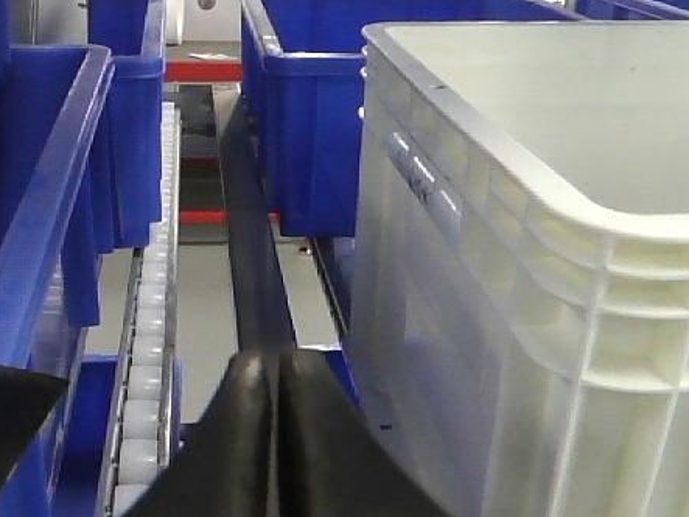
<question>ok so point (266, 142) and point (532, 242), which one is further away from the camera in this shot</question>
<answer>Point (266, 142).</answer>
<question>Which is nearer to the camera, would you say: point (299, 94) or point (601, 485)?</question>
<answer>Point (601, 485).</answer>
<question>Based on this photo, what's the distance between point (76, 248) and point (266, 142)? A rough figure will do.</question>
<answer>9 in.</answer>
